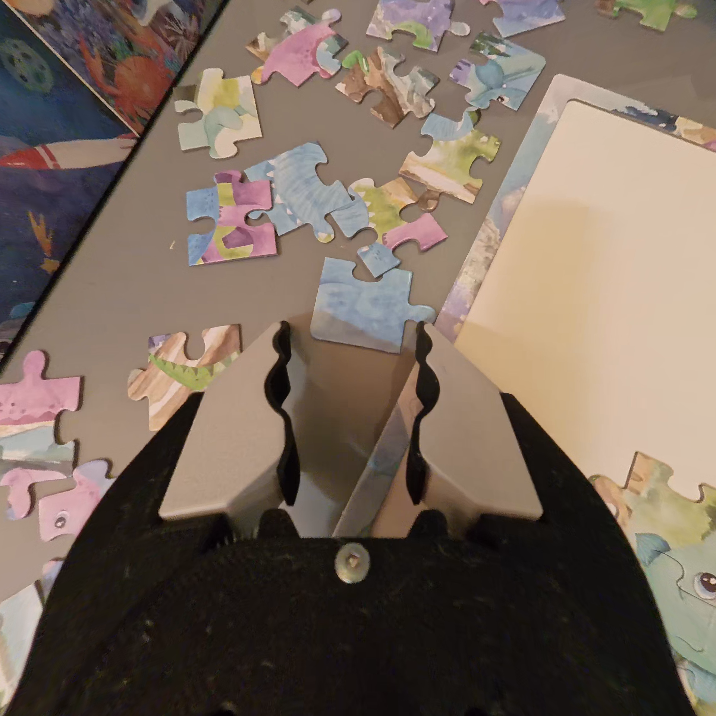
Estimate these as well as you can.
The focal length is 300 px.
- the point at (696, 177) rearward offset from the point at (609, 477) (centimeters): 3.2
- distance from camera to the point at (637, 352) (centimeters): 14.9
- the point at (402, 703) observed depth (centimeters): 3.7
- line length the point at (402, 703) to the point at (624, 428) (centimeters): 15.9
